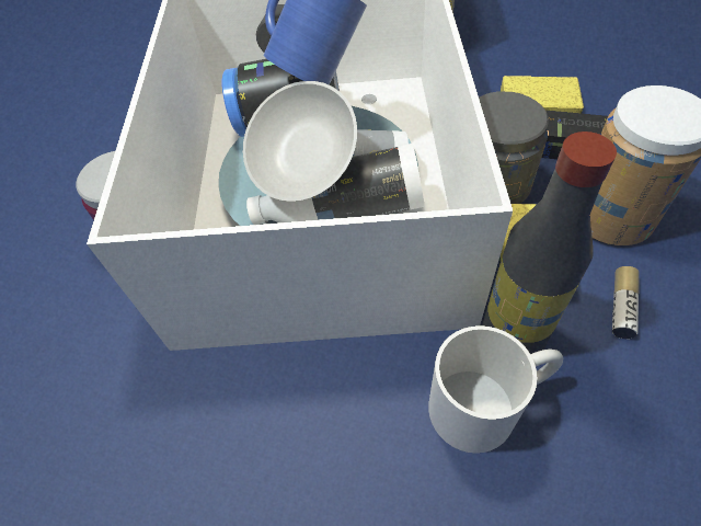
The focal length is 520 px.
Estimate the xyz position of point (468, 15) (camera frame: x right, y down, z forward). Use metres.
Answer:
(0.184, -0.386, 0.814)

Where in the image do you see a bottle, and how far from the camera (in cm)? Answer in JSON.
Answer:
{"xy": [551, 246], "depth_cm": 35.1}

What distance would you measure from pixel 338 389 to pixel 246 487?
111 millimetres

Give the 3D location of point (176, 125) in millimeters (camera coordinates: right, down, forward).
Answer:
(-187, -148, 560)

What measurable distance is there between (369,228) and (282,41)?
236 millimetres

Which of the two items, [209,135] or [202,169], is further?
[209,135]

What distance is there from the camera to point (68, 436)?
1.518 feet

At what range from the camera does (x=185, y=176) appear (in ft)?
1.888

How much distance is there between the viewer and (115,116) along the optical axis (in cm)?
72.3

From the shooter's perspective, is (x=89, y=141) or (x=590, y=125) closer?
(x=590, y=125)

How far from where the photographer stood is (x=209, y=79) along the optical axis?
70.6cm

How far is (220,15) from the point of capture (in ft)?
2.105

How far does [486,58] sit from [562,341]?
0.449m

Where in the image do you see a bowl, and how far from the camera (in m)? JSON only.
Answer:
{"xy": [299, 140], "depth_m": 0.527}

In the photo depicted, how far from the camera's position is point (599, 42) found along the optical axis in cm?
75.2

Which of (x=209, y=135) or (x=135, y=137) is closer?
(x=135, y=137)

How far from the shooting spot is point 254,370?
48.8cm

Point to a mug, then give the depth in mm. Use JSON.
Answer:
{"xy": [484, 386], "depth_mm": 461}

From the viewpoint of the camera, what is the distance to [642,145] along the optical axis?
44.4cm

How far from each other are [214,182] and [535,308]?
0.407 metres

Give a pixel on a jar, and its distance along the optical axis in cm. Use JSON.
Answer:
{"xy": [646, 161], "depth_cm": 44.9}
